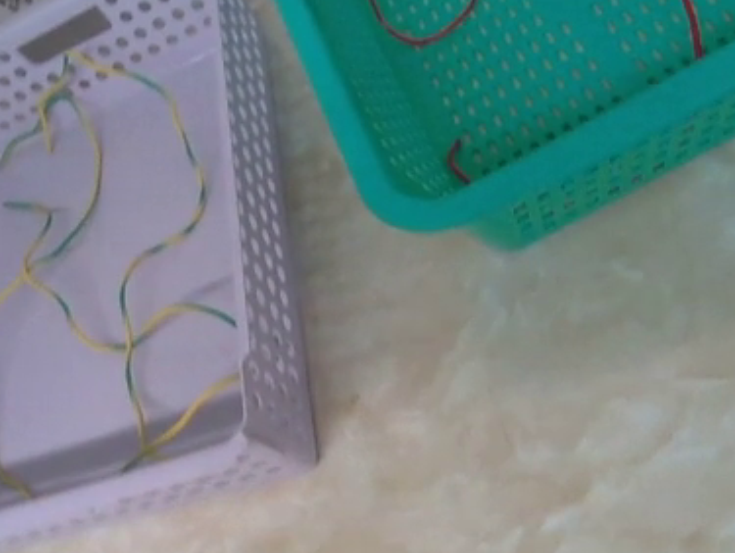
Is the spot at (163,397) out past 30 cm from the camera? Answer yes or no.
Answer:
Yes.
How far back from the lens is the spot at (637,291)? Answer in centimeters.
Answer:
35.7 cm.
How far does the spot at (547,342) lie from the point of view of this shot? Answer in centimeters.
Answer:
36.2 cm.
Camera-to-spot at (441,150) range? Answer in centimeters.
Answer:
42.2 cm.
